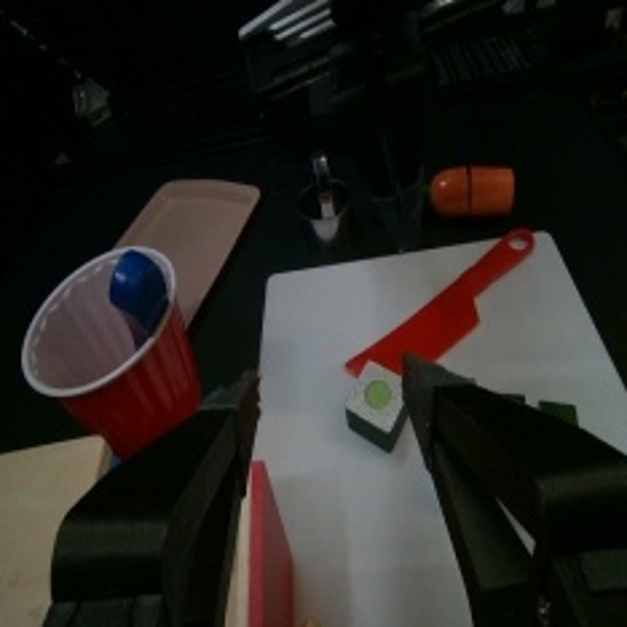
Looking at this photo, what's the depth of the blue knife @ x=135, y=288, in m?
0.195
Quick one: the red knife @ x=456, y=306 nearer the lens than the spot at x=81, y=314?
nope
Let me know the depth of the spot at x=298, y=376. Report lengths in m.
0.339
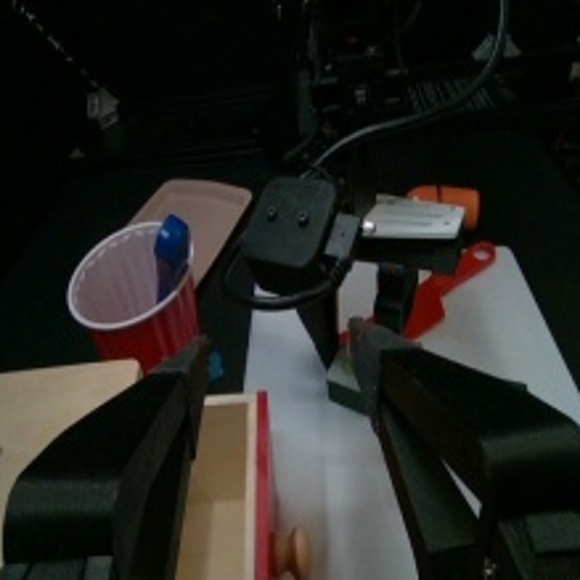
Looking at this photo, what's the depth of the red cup @ x=131, y=297, in m?
0.353
Quick one: the spot at x=11, y=342 nearer the lens than the spot at x=184, y=109?
yep
Let me know the depth of the spot at x=107, y=515. Report lengths in m.
0.069
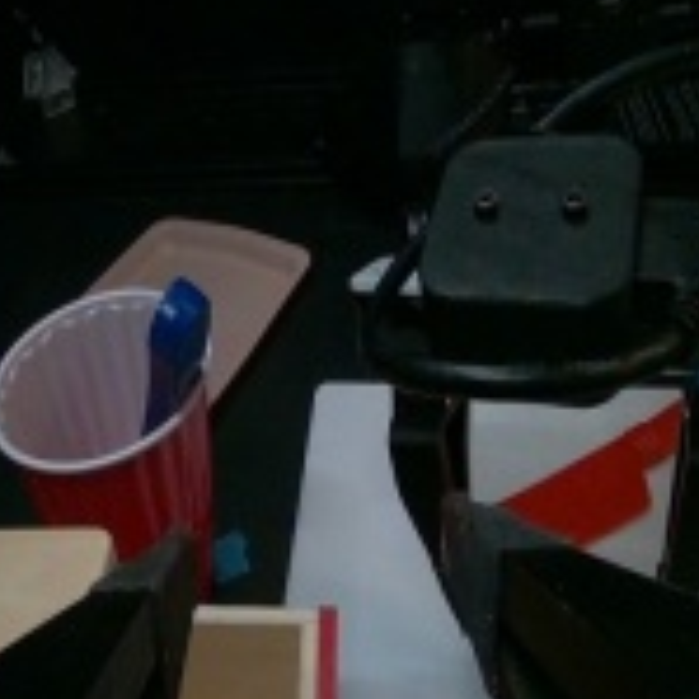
Looking at this photo, what's the depth of the spot at x=213, y=640, in m?
0.241
Quick one: the spot at x=72, y=265 nearer the lens than the spot at x=283, y=415?
nope
Let me know the depth of the spot at x=438, y=25. Report lengths in m.
0.568
